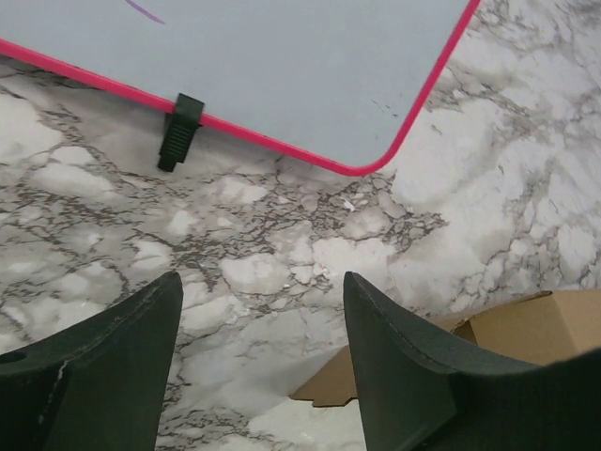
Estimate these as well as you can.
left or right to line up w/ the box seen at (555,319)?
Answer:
Should be right.
